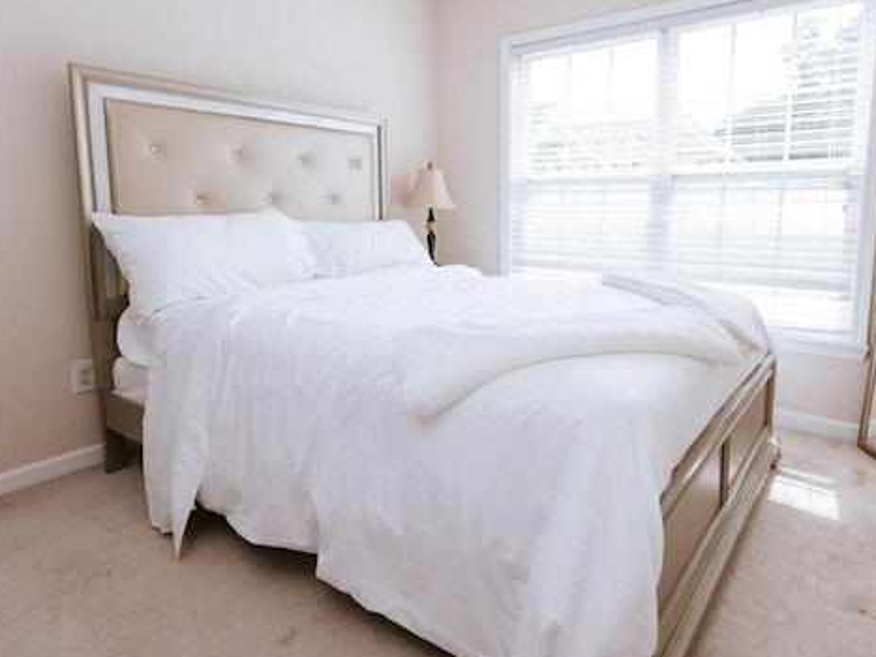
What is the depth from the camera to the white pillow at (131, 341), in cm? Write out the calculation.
Edge pixels: (131, 307), (131, 362)
True size across the line of sight: about 20.3 cm
Apparent size = 362 - 307 = 55 px
Focal length: about 550 px
Distance = focal length * true size / apparent size = 550 * 20.3 / 55 = 203.0 cm
